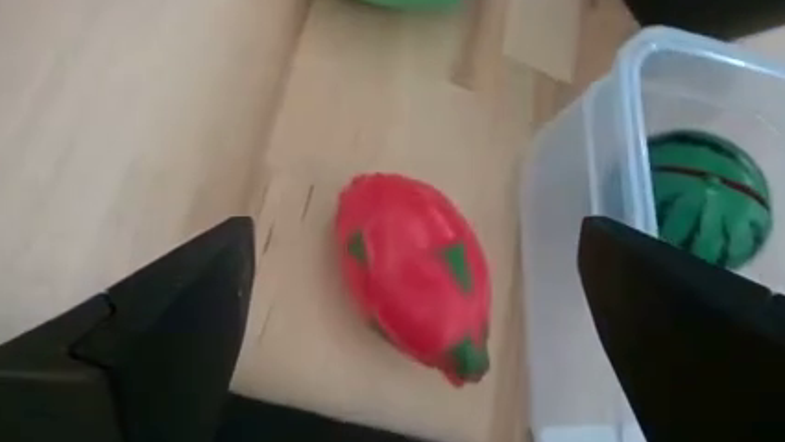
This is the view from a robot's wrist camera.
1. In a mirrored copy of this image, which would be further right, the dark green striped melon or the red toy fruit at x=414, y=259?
the red toy fruit
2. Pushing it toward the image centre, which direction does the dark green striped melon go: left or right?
left
